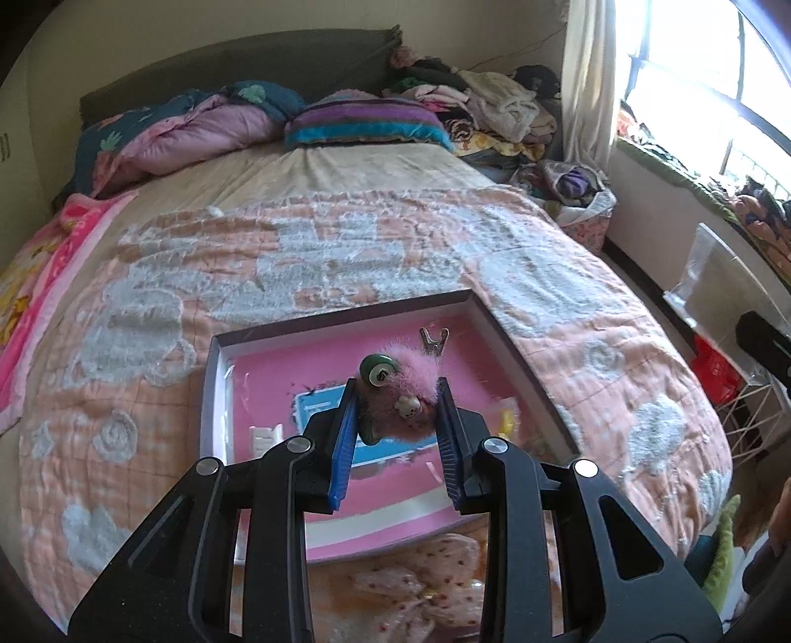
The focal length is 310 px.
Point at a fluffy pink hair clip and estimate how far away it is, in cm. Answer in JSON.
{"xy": [396, 380], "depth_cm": 10.7}
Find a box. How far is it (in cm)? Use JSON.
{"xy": [270, 376], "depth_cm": 29.2}
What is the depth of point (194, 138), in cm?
78.8
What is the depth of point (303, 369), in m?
0.30
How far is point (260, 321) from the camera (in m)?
0.34
